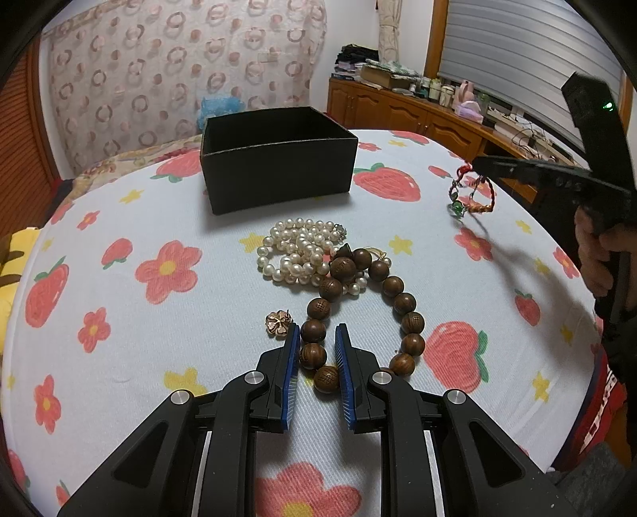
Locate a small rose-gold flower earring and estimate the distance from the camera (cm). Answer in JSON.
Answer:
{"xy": [279, 323], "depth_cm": 13.1}

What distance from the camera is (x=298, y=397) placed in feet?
0.357

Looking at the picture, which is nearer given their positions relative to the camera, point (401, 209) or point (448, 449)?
point (448, 449)

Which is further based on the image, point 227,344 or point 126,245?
point 126,245

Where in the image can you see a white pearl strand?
(301,255)

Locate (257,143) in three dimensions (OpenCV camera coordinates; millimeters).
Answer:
(-73, -154, 261)

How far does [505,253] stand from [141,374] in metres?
0.312

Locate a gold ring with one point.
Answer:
[376, 251]

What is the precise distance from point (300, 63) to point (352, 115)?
2.168ft

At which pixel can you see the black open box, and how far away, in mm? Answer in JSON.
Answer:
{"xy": [279, 159], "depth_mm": 174}

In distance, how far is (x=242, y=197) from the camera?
188 millimetres

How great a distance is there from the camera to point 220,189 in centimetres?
17.4

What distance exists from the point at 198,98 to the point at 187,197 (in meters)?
1.932

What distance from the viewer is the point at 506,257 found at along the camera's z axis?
0.625ft

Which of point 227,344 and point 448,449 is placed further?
point 227,344

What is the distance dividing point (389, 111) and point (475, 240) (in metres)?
1.608

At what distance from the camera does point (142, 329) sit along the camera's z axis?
0.397ft

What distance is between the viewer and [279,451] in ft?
0.295

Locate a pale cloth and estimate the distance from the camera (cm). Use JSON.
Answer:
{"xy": [139, 350], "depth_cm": 11.2}

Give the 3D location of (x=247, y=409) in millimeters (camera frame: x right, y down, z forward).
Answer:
(-22, 42, 63)

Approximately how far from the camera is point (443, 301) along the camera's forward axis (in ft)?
0.501

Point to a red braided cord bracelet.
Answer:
(474, 195)

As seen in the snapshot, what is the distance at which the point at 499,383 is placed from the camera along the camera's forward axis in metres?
0.113
